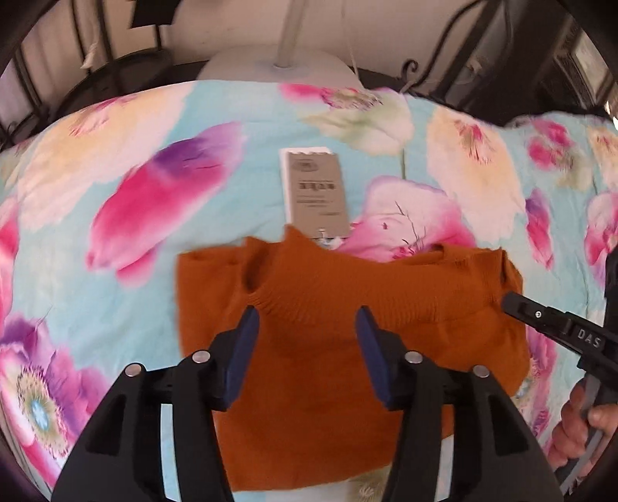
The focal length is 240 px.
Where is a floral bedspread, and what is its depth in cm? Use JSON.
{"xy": [116, 154], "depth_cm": 16.1}
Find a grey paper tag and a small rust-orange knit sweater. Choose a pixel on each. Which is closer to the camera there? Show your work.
Grey paper tag: at (314, 189), depth ~ 19.2 cm
Small rust-orange knit sweater: at (331, 308), depth ~ 14.9 cm
Depths: 14.9 < 19.2
Closer: small rust-orange knit sweater
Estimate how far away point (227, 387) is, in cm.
6.6
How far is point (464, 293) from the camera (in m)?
0.174
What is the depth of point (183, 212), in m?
0.164
